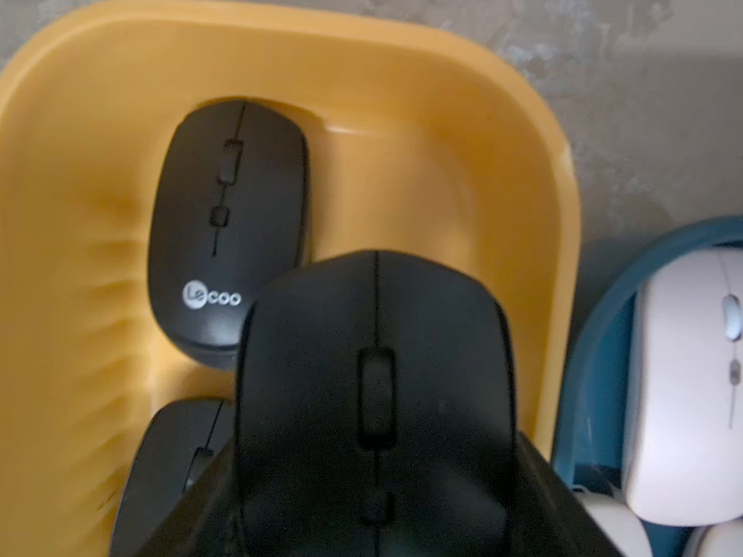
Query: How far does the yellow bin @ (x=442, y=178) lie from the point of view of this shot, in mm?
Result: The camera is 164 mm from the yellow bin @ (x=442, y=178).
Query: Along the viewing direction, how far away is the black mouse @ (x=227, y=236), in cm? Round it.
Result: I'd say 14 cm.
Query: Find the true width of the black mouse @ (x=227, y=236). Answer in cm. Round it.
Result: 6 cm
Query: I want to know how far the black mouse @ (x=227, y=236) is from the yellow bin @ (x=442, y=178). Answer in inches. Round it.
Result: I get 3 in.
